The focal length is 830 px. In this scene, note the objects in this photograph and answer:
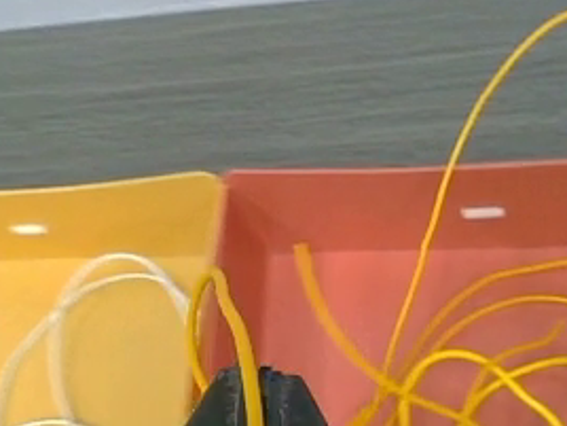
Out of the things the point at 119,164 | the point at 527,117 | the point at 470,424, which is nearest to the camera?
the point at 470,424

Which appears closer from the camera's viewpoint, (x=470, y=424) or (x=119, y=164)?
(x=470, y=424)

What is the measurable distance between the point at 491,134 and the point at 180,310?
151 mm

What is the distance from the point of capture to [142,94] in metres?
0.41

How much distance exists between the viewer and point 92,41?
0.43 meters

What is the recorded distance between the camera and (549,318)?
0.31m

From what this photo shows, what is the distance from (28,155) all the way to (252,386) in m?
0.31

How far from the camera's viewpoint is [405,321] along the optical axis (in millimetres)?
324

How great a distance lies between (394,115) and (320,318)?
0.329ft

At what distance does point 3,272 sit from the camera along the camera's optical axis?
14.94 inches

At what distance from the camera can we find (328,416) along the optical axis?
0.31m

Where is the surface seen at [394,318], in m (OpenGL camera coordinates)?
(0.044, -0.042, -0.326)

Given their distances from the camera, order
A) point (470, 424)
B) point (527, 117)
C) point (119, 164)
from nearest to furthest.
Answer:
point (470, 424), point (527, 117), point (119, 164)

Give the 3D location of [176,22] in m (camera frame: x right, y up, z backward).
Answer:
(-0.054, 0.095, -0.427)

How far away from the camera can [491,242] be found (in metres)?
0.32

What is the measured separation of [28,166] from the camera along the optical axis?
16.08 inches

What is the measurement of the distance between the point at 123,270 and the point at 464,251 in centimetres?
14.7

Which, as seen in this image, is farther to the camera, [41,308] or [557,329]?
[41,308]

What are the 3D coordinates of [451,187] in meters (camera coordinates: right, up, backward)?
(0.058, 0.008, -0.290)

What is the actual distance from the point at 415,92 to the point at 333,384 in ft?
0.45

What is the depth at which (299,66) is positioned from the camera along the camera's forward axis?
39.7cm

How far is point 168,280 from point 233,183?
74 millimetres
